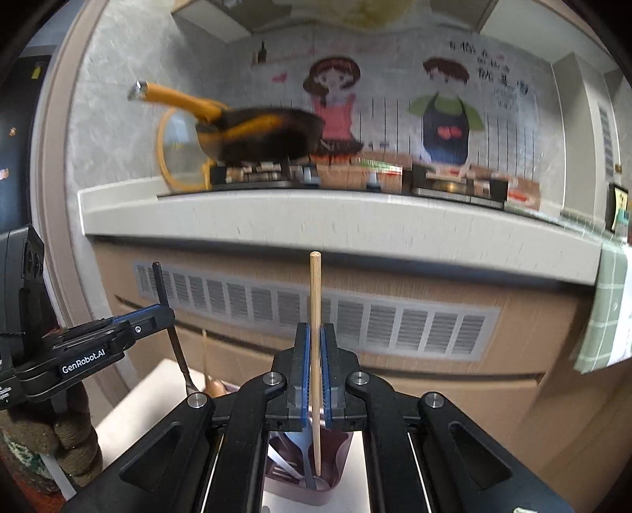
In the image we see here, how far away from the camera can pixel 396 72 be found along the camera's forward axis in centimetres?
57.8

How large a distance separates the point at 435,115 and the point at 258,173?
59.4 cm

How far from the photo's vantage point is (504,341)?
0.231 meters

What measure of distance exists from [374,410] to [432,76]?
912 millimetres

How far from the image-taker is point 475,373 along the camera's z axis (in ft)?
0.842

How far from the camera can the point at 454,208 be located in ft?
0.613

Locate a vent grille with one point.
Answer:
(355, 319)

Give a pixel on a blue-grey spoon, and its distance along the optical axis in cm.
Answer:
(304, 446), 21.8 cm

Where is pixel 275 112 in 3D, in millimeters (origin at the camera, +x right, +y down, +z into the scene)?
(-72, -288, 382)

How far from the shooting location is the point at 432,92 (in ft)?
1.869

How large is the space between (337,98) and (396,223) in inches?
27.66

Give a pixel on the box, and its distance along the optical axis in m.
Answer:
[339,474], 0.166 m

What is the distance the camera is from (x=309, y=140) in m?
0.486

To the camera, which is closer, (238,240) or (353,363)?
(353,363)

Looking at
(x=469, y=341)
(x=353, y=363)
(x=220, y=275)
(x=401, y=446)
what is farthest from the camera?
(x=220, y=275)

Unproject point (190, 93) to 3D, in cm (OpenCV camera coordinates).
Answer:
(-43.4, -60.7, 60.3)

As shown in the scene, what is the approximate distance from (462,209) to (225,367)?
42.0cm

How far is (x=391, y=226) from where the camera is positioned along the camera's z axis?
0.685 ft

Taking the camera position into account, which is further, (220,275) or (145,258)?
(145,258)

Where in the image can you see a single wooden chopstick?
[314,315]

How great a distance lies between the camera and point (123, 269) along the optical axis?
0.394 m
